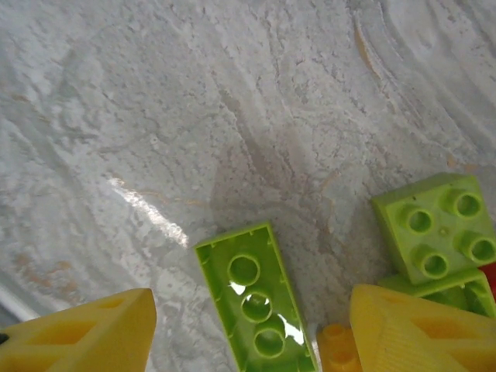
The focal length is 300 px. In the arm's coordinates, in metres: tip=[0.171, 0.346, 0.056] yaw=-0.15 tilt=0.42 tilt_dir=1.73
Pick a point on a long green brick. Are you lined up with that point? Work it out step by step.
Long green brick: pixel (263, 325)
Spot straight below the gripper: (261, 272)
Offset right in the image ≈ 0.000 m
Offset up in the image ≈ -0.022 m
Image right, in the arm's axes = (cos(yaw), sin(yaw)) = (cos(-0.15), sin(-0.15)) = (0.989, -0.149)
Image up, in the arm's axes = (-sin(yaw), cos(yaw)) = (0.149, 0.989)
Move = offset right · image right + offset up · image up = 0.000 · (0.989, -0.149) + (-0.022) · (0.149, 0.989) = (-0.003, -0.022) m
New position = tip + move = (0.171, 0.346) + (-0.003, -0.022) = (0.168, 0.324) m
Distance to move = √((-0.003)² + (-0.022)²) = 0.022 m
Lined up (within 0.02 m)? 0.022 ≥ 0.02, so no
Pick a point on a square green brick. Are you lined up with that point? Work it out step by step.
Square green brick: pixel (434, 229)
Spot straight below the gripper: (261, 272)
Offset right in the image ≈ 0.062 m
Offset up in the image ≈ 0.018 m
Image right, in the arm's axes = (cos(yaw), sin(yaw)) = (cos(-0.15), sin(-0.15)) = (0.989, -0.149)
Image up, in the arm's axes = (-sin(yaw), cos(yaw)) = (0.149, 0.989)
Move = offset right · image right + offset up · image up = 0.062 · (0.989, -0.149) + 0.018 · (0.149, 0.989) = (0.064, 0.009) m
New position = tip + move = (0.171, 0.346) + (0.064, 0.009) = (0.235, 0.355) m
Distance to move = √(0.064² + 0.009²) = 0.065 m
Lined up (within 0.02 m)? 0.065 ≥ 0.02, so no
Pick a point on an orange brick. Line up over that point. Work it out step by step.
Orange brick: pixel (335, 349)
Spot straight below the gripper: (261, 272)
Offset right in the image ≈ 0.029 m
Offset up in the image ≈ -0.029 m
Image right, in the arm's axes = (cos(yaw), sin(yaw)) = (cos(-0.15), sin(-0.15)) = (0.989, -0.149)
Image up, in the arm's axes = (-sin(yaw), cos(yaw)) = (0.149, 0.989)
Move = offset right · image right + offset up · image up = 0.029 · (0.989, -0.149) + (-0.029) · (0.149, 0.989) = (0.024, -0.033) m
New position = tip + move = (0.171, 0.346) + (0.024, -0.033) = (0.195, 0.313) m
Distance to move = √(0.024² + (-0.033)²) = 0.041 m
Lined up before moving (within 0.02 m)? 0.041 ≥ 0.02, so no
